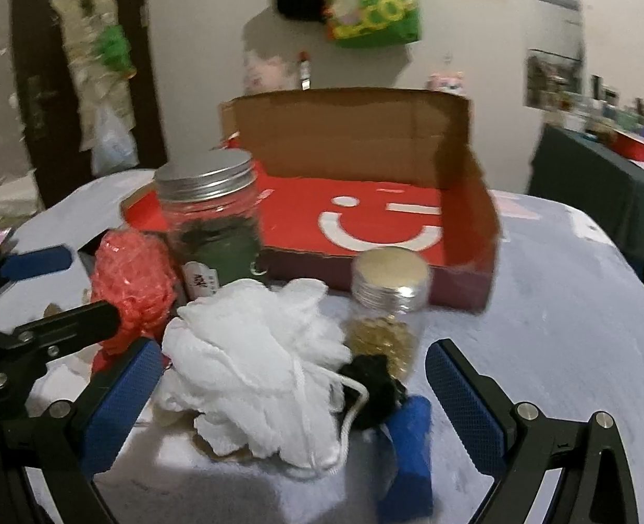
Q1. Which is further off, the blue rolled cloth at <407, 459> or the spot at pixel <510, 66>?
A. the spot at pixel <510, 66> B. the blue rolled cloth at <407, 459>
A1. A

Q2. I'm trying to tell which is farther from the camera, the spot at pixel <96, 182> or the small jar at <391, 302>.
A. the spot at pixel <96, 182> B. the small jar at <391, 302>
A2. A

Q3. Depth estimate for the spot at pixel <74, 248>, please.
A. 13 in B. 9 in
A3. A

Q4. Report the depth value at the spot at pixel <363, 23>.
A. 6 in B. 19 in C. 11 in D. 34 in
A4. D

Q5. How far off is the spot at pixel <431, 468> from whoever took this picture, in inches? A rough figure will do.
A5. 5 in

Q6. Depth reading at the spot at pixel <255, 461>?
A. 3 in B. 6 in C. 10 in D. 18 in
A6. B

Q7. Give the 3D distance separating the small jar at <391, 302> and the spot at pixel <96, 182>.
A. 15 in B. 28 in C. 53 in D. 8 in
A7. B

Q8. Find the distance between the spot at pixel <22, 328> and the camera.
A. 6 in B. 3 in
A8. B

